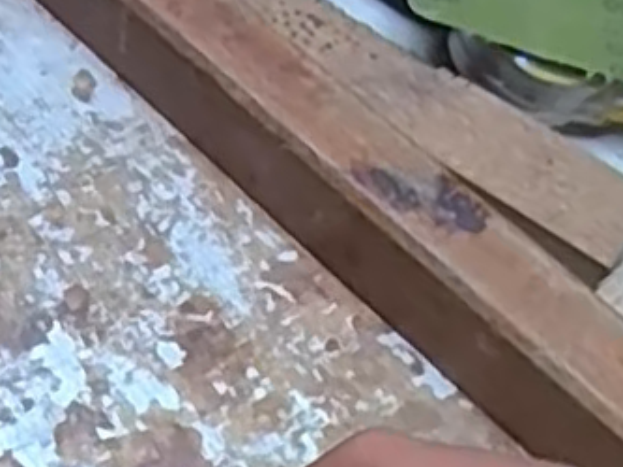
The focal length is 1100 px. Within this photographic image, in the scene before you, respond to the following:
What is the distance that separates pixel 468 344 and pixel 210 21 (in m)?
0.14

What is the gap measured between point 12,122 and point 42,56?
0.115ft

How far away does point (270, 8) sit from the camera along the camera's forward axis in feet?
1.42

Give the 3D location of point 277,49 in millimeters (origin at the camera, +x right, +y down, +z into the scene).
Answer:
(-13, -66, 394)

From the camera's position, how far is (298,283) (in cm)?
40.1

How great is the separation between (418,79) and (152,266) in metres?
0.13

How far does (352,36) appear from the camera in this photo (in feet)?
1.44

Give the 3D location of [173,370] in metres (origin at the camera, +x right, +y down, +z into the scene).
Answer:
(-0.048, 0.047, 0.373)

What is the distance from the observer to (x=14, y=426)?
0.35m

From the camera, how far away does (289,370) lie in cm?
38.2

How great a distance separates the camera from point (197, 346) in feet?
1.24

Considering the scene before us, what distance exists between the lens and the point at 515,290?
36.2 cm

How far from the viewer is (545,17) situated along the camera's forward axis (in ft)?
1.48

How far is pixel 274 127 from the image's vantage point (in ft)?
1.24

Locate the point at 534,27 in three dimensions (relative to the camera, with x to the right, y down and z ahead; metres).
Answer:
(0.084, -0.081, 0.447)
